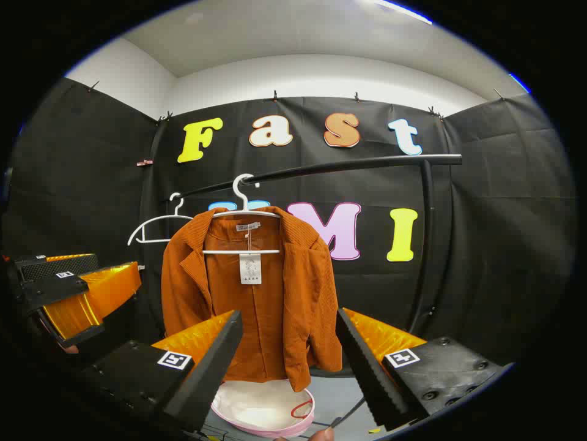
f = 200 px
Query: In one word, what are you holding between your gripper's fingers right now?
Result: Nothing
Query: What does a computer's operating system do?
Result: It manages the computer's hardware and lets other programs run on it.
Query: Checking: how far is the black rail at [347, 165] from my camera right now (inches)?
Result: Looks like 12.6 inches.
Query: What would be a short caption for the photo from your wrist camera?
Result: Jacket hanging on a clothes rail
Query: depth from camera for the rust-orange corduroy jacket at [255, 299]
Answer in inches.
Result: 18.3 inches, roughly.
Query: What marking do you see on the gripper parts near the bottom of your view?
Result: They have small square black-and-white markers on them.
